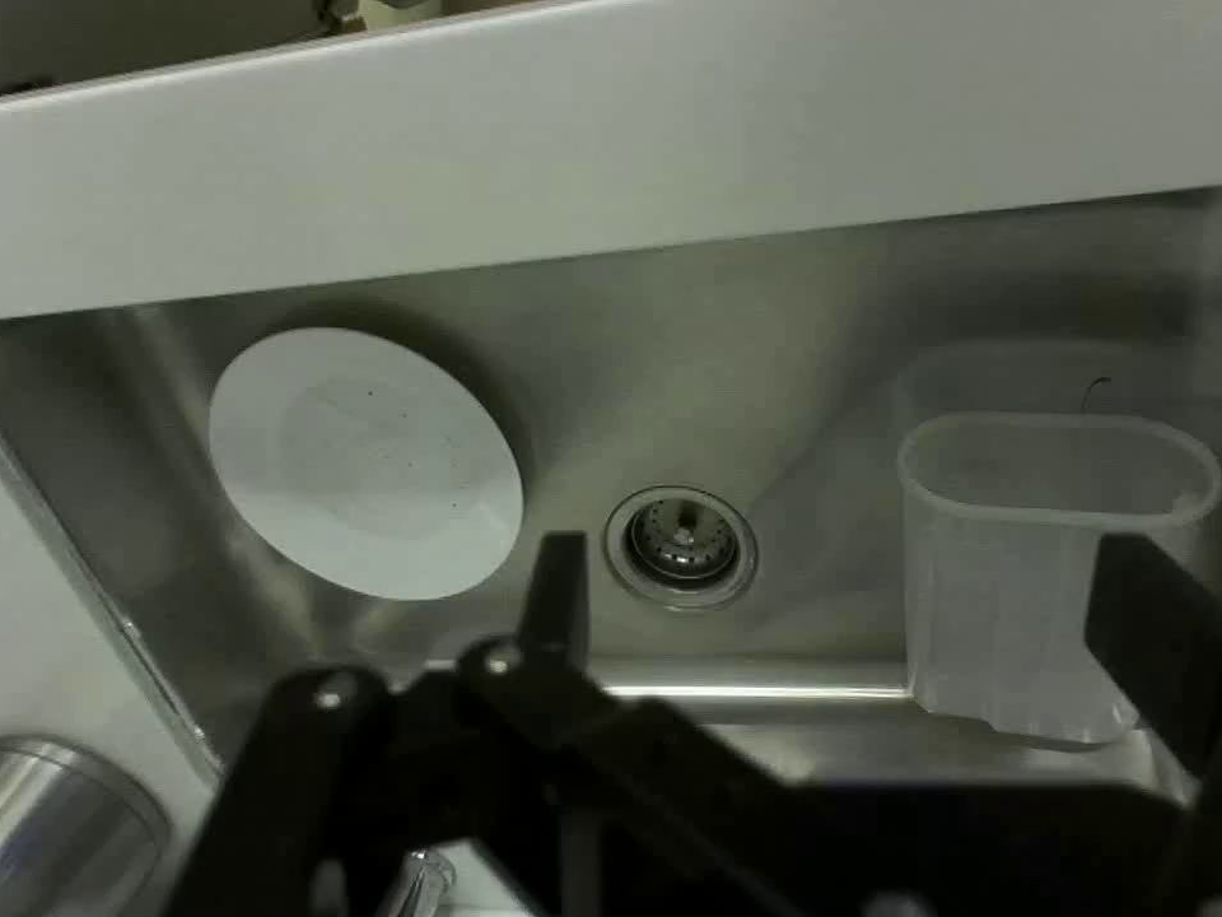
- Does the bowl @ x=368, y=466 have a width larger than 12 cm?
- yes
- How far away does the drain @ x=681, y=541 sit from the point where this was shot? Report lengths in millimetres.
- ~691 mm
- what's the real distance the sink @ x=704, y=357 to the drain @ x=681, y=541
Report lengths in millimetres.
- ~160 mm
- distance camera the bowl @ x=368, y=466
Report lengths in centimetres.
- ~68.8 cm
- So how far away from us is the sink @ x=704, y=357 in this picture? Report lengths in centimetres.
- ~59.3 cm
